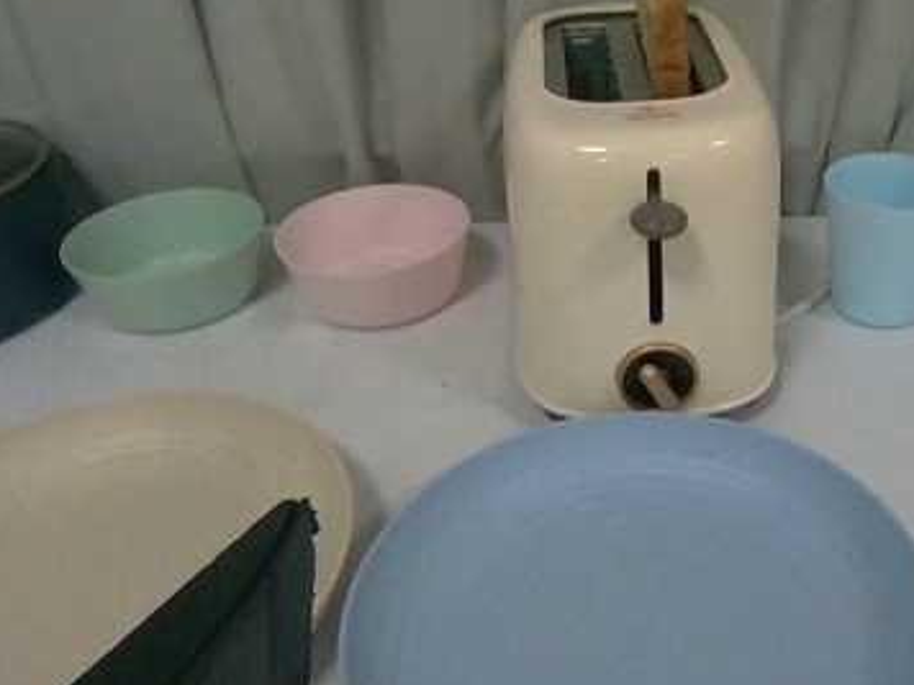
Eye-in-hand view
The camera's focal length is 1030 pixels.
For the jaws to point directly at the blue plate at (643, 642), the camera frame direction is down.
Looking down the gripper's axis, the fingertips are behind the blue plate by 200 mm.
